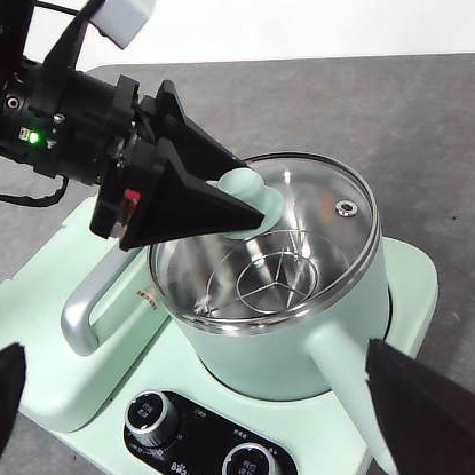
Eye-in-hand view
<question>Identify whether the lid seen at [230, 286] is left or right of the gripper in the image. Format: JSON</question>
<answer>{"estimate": "right"}</answer>
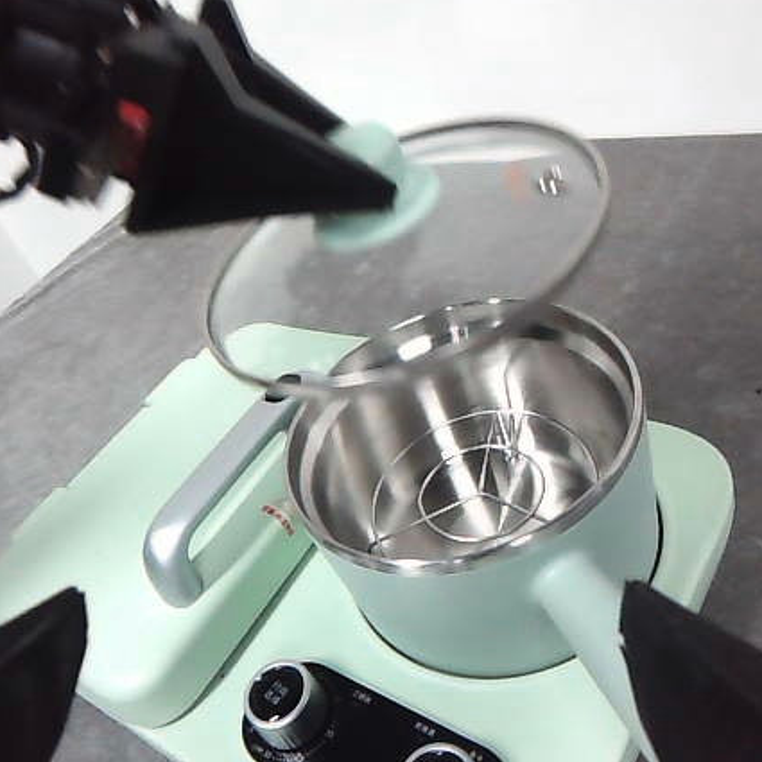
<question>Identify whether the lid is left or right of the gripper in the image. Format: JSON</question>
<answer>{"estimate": "right"}</answer>
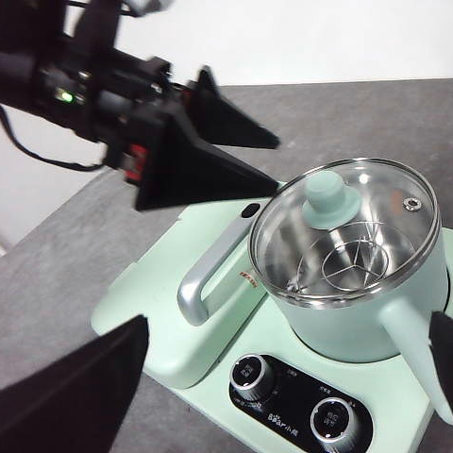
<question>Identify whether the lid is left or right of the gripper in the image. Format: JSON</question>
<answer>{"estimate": "right"}</answer>
